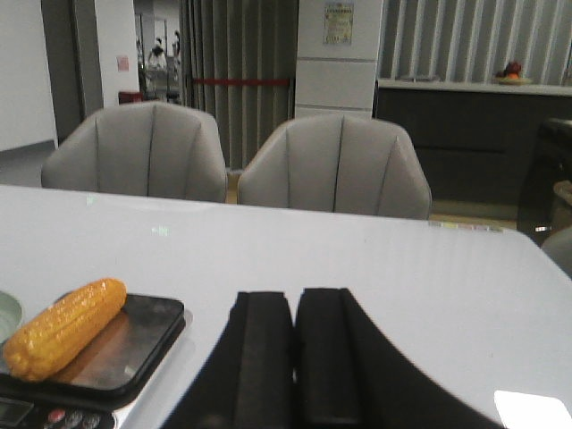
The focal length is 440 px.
viewer distance to the point at (260, 189) ... 45in
distance from the point at (160, 131) to the point at (260, 189) ... 14in
range to the point at (128, 273) ... 24in
farther item, the point at (410, 211) vs the point at (46, 303) ... The point at (410, 211)
the point at (181, 214) z distance from camera ... 34in
d(the point at (181, 214), the point at (354, 324)) ... 31in
camera depth of the point at (160, 131) ... 49in
distance camera to the point at (354, 324) ... 4in
